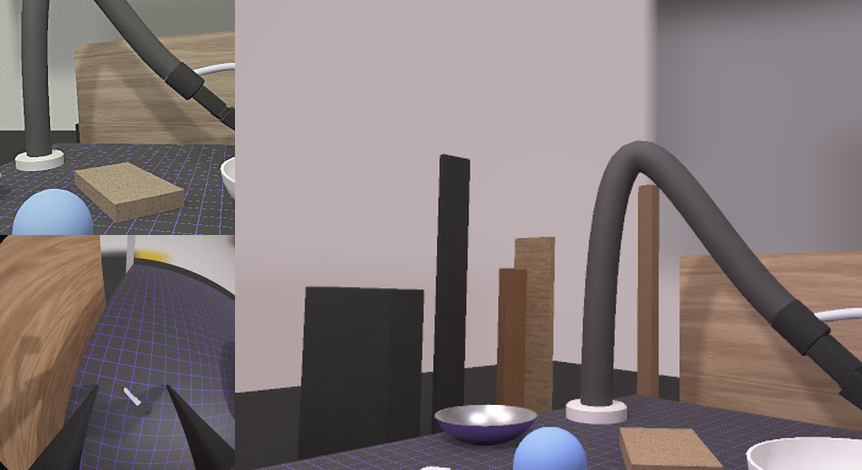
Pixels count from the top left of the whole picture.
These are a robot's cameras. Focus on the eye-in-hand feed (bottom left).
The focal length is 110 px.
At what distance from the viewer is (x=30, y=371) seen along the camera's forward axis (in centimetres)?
20.5

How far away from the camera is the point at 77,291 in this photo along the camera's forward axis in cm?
33.1

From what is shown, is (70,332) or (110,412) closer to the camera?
(110,412)

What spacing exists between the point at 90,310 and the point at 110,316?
0.341 m

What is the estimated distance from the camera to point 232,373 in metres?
0.117

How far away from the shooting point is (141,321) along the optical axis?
0.182 metres

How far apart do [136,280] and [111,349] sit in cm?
25.3

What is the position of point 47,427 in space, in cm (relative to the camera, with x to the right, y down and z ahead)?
(-25.6, 25.8, 24.6)

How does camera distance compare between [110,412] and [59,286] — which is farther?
[59,286]

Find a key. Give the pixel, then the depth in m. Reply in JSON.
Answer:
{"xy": [140, 405], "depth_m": 0.114}

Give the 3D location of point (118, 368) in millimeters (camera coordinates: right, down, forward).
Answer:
(2, 21, 143)

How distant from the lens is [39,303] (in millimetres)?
189

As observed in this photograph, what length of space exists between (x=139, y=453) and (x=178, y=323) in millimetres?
228

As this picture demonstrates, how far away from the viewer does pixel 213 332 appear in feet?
0.547

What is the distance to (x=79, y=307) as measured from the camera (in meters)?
0.379

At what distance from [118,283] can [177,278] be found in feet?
4.886

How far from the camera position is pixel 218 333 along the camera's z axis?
0.165m

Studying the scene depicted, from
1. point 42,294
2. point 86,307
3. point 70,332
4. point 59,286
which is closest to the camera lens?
point 42,294
